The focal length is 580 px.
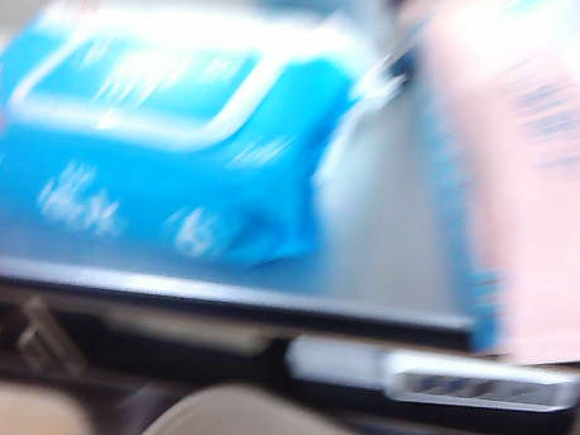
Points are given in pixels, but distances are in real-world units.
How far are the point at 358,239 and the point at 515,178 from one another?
8.5 cm

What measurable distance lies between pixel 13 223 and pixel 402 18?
21.7 cm

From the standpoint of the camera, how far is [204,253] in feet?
0.78

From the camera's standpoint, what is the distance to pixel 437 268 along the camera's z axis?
0.763 ft

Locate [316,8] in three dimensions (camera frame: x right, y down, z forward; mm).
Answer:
(14, -109, 303)

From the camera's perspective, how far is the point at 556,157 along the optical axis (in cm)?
18.1

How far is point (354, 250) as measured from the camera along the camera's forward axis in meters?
0.25

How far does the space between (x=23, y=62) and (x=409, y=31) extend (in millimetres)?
189

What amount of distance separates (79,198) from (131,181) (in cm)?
2.6

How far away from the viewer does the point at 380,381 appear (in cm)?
27.5

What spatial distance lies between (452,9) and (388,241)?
101 mm

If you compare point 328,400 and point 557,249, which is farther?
point 328,400

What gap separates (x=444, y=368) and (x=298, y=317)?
6.3 cm

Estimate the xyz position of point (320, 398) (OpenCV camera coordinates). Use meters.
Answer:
(0.015, 0.090, 0.283)

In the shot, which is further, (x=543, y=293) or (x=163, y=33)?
(x=163, y=33)

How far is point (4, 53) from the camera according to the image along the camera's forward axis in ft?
1.01

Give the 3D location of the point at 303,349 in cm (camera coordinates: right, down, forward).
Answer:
(0.7, 6.5, 28.3)

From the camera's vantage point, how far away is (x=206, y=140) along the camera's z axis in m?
0.24

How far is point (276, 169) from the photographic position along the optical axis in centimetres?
22.5

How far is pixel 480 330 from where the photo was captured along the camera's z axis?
201 millimetres

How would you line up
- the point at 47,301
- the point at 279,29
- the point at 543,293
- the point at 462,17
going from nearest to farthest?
the point at 543,293 → the point at 462,17 → the point at 47,301 → the point at 279,29

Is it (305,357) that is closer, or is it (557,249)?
(557,249)

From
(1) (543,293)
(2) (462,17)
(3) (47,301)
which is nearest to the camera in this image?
(1) (543,293)
